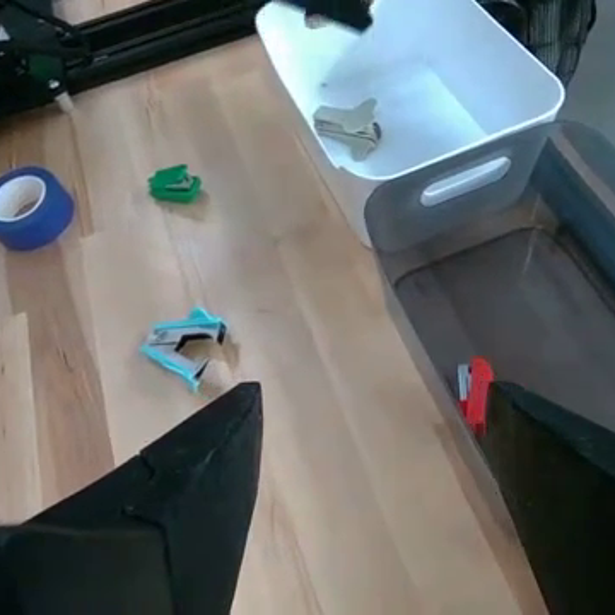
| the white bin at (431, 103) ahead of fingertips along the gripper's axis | 14.5 inches |
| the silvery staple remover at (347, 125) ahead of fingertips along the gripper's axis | 13.0 inches |
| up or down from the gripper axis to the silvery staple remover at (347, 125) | up |
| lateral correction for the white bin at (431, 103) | right |
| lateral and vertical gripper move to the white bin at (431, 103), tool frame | right by 2.8 inches, up by 2.2 inches |
